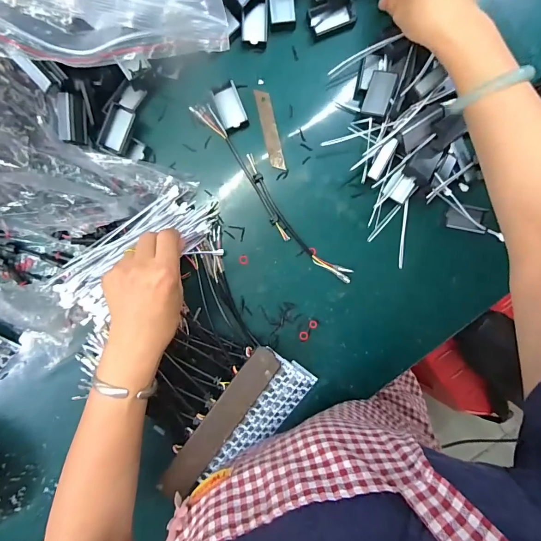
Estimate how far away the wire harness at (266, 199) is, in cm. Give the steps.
Edge pixels: (190, 106), (344, 283)
True size ≈ 28.6 cm
Apparent size = √((344 − 190)² + (283 − 106)²) = 235 px
Focal length ≈ 360 px
Distance = focal length × true size ÷ apparent size = 360 × 28.6 ÷ 235 = 43.8 cm
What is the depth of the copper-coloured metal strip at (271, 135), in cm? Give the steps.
Edge pixels: (260, 90), (278, 170)
True size ≈ 9.8 cm
Apparent size = √((278 − 260)² + (170 − 90)²) = 82 px
Distance = focal length × true size ÷ apparent size = 360 × 9.8 ÷ 82 = 43.0 cm
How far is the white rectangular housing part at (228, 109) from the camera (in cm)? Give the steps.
Edge pixels: (221, 87), (238, 129)
True size ≈ 5.4 cm
Apparent size = √((238 − 221)² + (129 − 87)²) = 45 px
Distance = focal length × true size ÷ apparent size = 360 × 5.4 ÷ 45 = 43.2 cm
